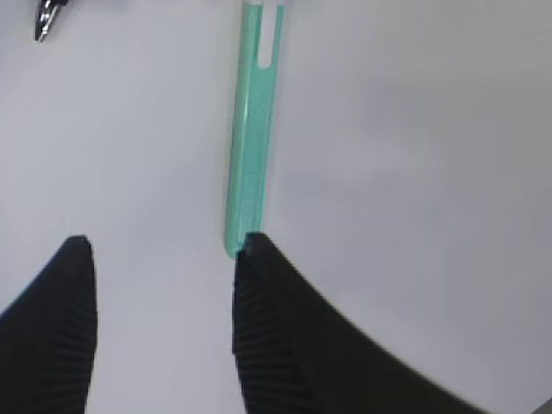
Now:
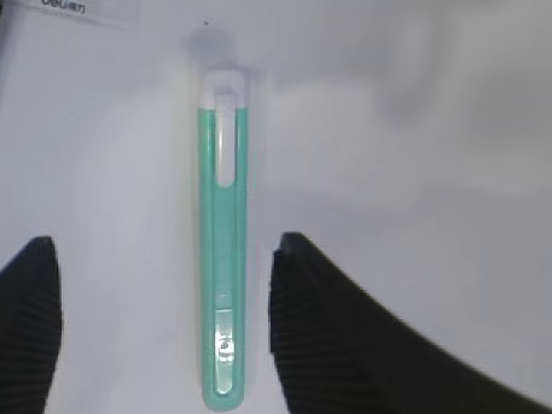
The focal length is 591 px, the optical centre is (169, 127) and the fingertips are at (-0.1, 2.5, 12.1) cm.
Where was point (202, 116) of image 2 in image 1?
[249, 11]
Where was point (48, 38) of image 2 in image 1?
out of view
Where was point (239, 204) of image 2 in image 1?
[271, 87]
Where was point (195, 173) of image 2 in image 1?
[236, 64]
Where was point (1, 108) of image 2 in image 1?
out of view
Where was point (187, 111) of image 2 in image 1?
[234, 13]
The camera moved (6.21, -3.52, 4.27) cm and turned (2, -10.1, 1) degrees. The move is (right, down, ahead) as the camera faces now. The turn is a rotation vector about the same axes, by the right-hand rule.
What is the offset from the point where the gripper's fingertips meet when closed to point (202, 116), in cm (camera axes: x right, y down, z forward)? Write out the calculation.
Match in image 1: (249, 11)
Lens distortion: small
With the camera's turn undone = (249, 11) rotated by (-2, 10.1, -1) degrees = (356, 26)
Shift in x = 356 - 202 = 154 px
Pixels from centre = 356 - 169 = 187 px
Depth = (focal length * move right - pixels from centre * move ahead) / shift = (591 * 6.21 - 187 * 4.27) / 154 = (3670.11 - 798.49) / 154 = 2871.62 / 154 = 18.6 cm
Right of the camera = (x - centre x) * depth / focal length = (202 - 169) * 18.6 / 591 = 1.0 cm
Down from the camera = (y - centre y) * depth / focal length = (116 - 127) * 18.6 / 591 = -0.3 cm
Offset = (right, down, depth) - fingertips = (1.0, -0.3, 18.6) - (-0.1, 2.5, 12.1) = (1.1, -2.8, 6.5) cm
Between the fingers? no
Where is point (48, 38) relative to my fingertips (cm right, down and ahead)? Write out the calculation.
Match in image 1: out of view, so can't triangulate
Estimated depth: about 18.4 cm
Right of the camera = (x - centre x) * depth / focal length = (48 - 169) * 18.4 / 591 = -3.8 cm
Down from the camera = (y - centre y) * depth / focal length = (38 - 127) * 18.4 / 591 = -2.8 cm
Offset = (right, down, depth) - fingertips = (-3.8, -2.8, 18.4) - (-0.1, 2.5, 12.1) = (-3.7, -5.3, 6.3) cm
Between the fingers? no
